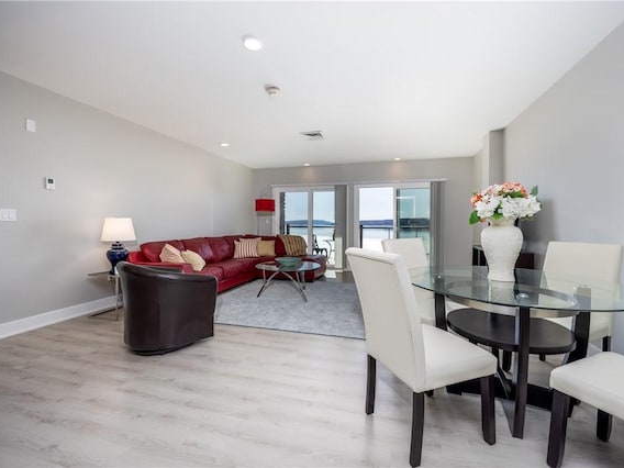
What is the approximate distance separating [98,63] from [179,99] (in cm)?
80

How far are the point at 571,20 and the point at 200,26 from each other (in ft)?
8.62

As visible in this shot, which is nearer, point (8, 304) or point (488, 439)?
point (488, 439)

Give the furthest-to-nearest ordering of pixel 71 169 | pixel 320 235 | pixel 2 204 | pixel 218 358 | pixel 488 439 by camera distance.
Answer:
pixel 320 235
pixel 71 169
pixel 2 204
pixel 218 358
pixel 488 439

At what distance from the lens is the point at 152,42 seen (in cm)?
229

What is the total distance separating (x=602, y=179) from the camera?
2.07 m

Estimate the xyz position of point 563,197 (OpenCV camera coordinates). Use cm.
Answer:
(243, -36, 258)

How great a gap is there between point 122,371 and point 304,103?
310cm

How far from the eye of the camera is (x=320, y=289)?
15.3 feet

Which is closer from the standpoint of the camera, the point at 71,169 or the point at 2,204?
the point at 2,204

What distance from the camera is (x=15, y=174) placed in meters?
2.97

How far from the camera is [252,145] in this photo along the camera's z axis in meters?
5.20

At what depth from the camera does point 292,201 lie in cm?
727

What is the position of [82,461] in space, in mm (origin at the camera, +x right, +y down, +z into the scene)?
(-1063, 1064, 1377)

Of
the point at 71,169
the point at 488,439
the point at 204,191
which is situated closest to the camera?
the point at 488,439

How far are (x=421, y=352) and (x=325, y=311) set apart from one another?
2332 millimetres

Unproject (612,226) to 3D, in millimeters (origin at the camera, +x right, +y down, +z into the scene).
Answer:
(2249, -54, 1974)

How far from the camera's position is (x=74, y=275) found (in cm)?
349

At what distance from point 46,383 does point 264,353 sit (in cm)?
146

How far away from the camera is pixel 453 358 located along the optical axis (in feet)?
4.25

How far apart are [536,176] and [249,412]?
3666 millimetres

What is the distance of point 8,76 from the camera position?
2.91m

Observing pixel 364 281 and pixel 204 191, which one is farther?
pixel 204 191
